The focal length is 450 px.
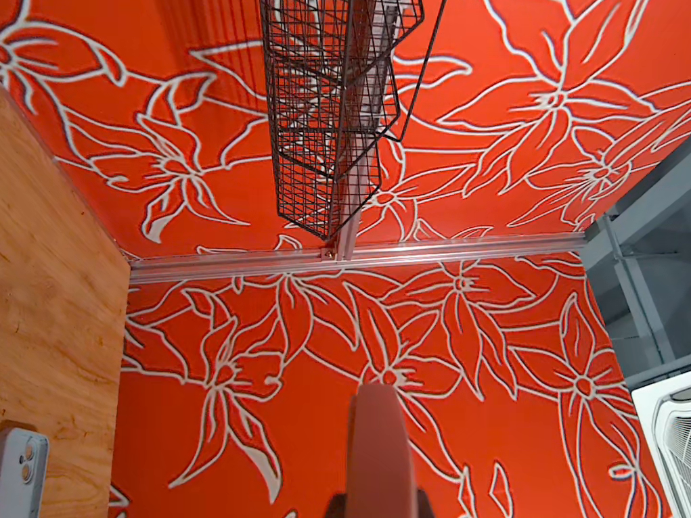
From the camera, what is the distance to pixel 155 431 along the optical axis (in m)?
0.79

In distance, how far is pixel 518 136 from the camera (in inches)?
26.52

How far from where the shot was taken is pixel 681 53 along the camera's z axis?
0.56m

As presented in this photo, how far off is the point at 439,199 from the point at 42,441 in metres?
0.64

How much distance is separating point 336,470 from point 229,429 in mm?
196

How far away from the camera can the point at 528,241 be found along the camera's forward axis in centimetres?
97.9

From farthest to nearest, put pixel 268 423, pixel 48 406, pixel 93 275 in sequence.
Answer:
pixel 268 423 → pixel 93 275 → pixel 48 406

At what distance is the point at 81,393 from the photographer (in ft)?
1.99

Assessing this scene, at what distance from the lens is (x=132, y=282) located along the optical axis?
0.89 m

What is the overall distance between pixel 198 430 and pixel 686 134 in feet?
3.06

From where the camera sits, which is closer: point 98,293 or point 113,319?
point 98,293

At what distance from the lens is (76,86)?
52.4 cm

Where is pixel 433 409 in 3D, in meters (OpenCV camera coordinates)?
(0.166, 0.260, 0.839)

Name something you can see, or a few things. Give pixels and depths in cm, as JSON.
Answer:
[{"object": "pink phone case", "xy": [380, 427], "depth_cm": 7.9}]

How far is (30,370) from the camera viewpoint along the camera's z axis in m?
0.50

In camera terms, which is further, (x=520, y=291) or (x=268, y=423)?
(x=520, y=291)

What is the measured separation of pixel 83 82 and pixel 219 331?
469 mm

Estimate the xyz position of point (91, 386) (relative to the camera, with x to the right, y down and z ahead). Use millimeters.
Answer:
(-345, 163, 642)
